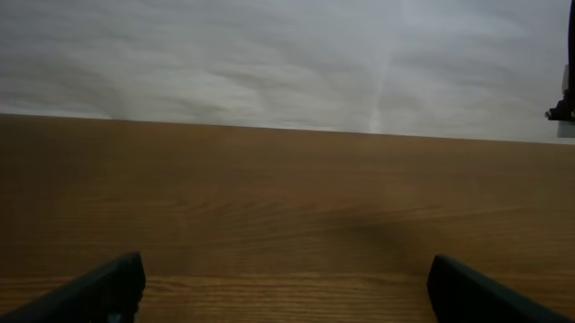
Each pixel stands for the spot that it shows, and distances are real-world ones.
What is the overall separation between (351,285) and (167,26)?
1.702 ft

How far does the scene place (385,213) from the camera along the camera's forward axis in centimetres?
41.9

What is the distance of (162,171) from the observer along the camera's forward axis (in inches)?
17.99

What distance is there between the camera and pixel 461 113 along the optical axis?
0.67 meters

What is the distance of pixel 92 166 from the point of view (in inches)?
17.63

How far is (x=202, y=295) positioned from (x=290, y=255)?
10.4 centimetres

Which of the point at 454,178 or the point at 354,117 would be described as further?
the point at 354,117

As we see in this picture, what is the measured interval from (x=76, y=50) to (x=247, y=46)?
314 mm

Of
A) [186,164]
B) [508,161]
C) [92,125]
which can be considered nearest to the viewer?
[186,164]

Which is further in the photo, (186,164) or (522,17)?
(522,17)

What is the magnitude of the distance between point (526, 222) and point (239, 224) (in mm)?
415

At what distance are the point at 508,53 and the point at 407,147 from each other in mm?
281

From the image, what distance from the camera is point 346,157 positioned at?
0.56m

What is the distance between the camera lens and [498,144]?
69.3 cm

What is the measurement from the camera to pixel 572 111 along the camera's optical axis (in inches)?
8.46

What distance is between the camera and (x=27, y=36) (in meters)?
0.52

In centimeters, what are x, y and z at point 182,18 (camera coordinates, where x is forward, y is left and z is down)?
(52.6, 18.7, -25.6)

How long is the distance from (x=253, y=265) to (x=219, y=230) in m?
0.07

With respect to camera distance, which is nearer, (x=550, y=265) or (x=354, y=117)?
(x=550, y=265)

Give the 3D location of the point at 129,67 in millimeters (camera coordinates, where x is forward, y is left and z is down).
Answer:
(556, 302, -180)

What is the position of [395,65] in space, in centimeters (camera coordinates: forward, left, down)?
(60.4, -22.0, -19.6)

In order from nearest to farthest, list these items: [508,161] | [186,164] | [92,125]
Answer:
[186,164], [92,125], [508,161]

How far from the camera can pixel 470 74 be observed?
24.73 inches
